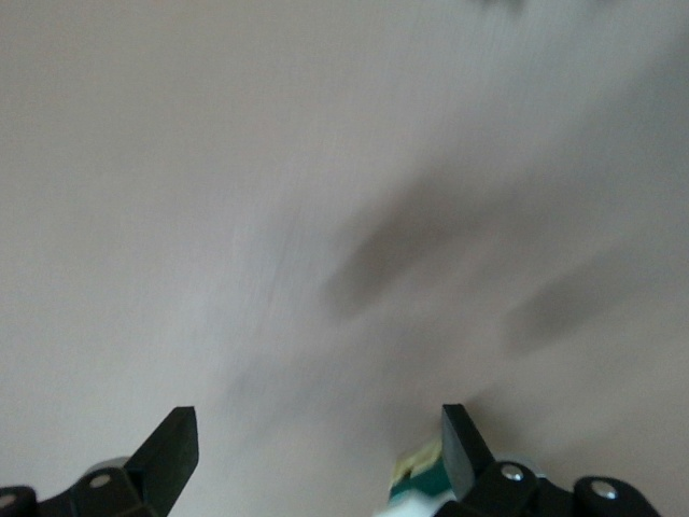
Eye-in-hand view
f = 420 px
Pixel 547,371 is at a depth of 0.176 m.
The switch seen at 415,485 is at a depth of 0.187 m.
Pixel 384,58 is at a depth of 0.155 m.
